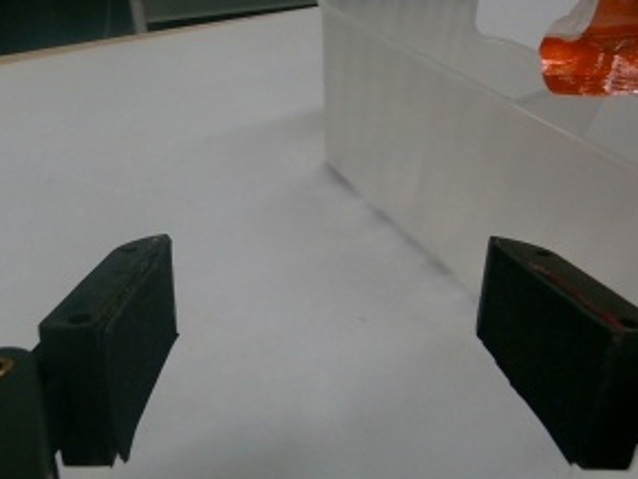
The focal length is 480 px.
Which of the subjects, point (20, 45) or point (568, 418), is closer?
point (568, 418)

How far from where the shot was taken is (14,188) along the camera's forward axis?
0.856 ft

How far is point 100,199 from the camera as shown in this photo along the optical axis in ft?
0.846

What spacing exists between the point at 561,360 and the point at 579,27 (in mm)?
179

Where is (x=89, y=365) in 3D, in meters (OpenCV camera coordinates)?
(-0.032, 0.017, 0.064)

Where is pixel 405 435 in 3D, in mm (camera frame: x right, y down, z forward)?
(31, 71, 175)

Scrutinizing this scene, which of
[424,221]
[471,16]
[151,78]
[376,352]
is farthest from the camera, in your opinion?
[151,78]

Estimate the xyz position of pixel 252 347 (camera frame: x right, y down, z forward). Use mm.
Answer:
(-28, 45, 197)

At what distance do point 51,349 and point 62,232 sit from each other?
199 millimetres

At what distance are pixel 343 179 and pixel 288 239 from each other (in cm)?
6.0

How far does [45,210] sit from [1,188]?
0.123 ft

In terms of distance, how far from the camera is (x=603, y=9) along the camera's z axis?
200 mm

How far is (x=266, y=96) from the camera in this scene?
352 mm

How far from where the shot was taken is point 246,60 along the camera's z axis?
394 millimetres

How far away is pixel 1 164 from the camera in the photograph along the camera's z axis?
0.276 m

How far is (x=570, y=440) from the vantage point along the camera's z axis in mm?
80

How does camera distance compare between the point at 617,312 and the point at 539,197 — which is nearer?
the point at 617,312

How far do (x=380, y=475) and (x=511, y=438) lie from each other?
0.166ft

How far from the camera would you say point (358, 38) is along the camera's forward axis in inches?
8.48

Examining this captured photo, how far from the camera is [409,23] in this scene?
278 mm

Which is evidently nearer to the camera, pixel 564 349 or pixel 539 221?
pixel 564 349

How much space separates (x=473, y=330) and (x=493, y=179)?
0.221ft

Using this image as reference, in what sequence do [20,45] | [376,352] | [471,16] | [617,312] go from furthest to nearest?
[20,45] → [471,16] → [376,352] → [617,312]
